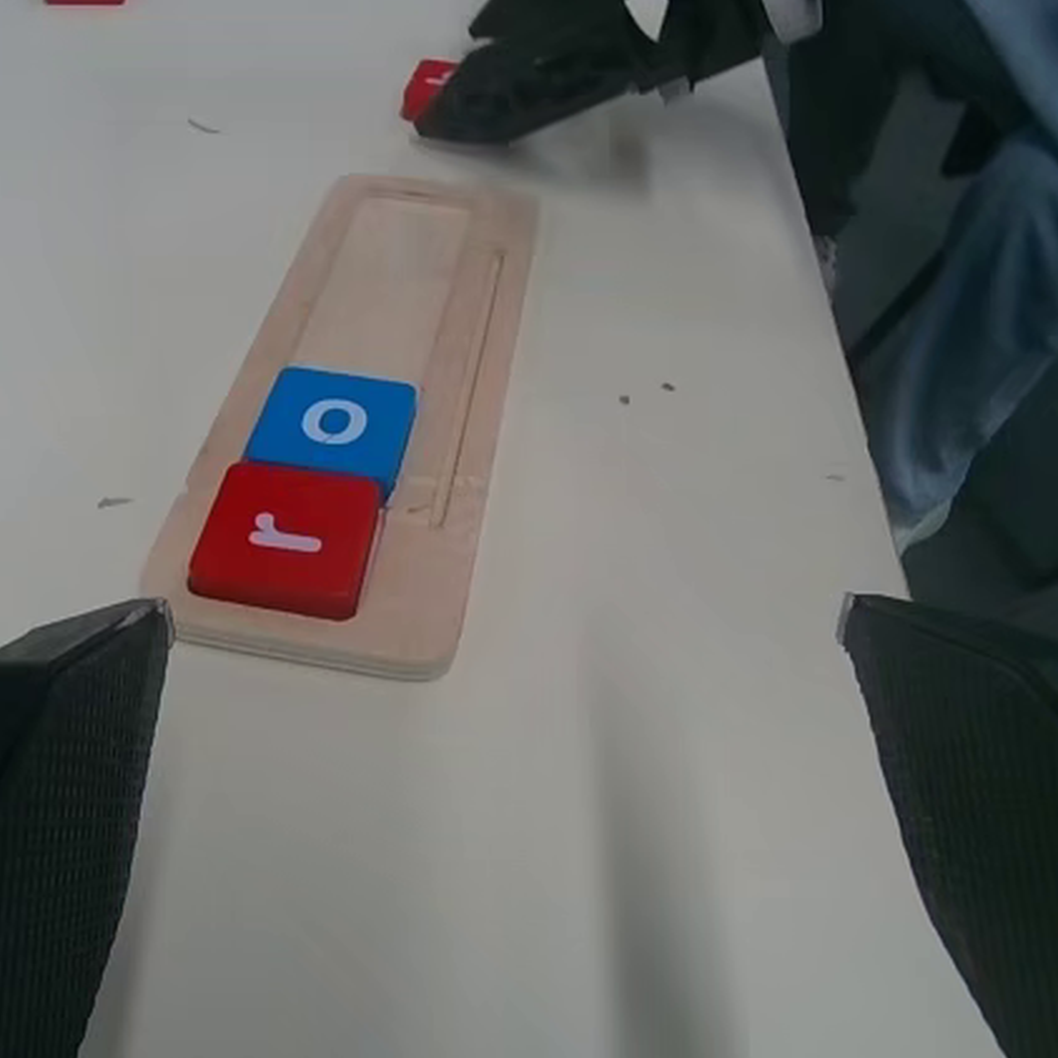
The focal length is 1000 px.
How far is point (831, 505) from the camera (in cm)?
23.0
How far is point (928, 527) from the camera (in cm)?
95.7
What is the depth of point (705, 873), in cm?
16.6
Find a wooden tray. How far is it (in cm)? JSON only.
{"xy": [404, 287], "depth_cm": 27.8}
